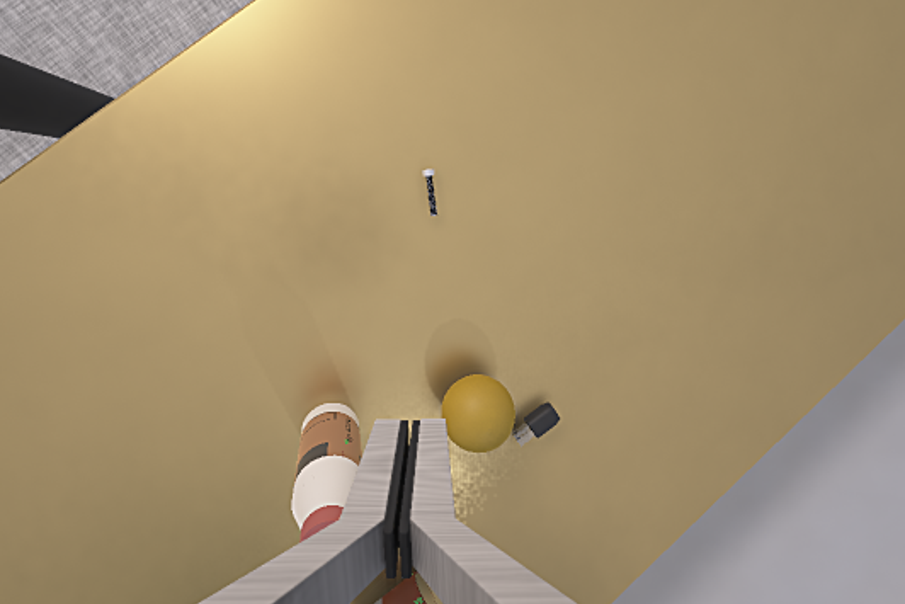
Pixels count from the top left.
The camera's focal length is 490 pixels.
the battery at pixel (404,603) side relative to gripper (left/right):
Left
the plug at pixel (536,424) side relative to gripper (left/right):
Right
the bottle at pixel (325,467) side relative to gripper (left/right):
Left
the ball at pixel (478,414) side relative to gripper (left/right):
Right
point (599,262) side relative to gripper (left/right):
Right
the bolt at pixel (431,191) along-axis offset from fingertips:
10.9 in
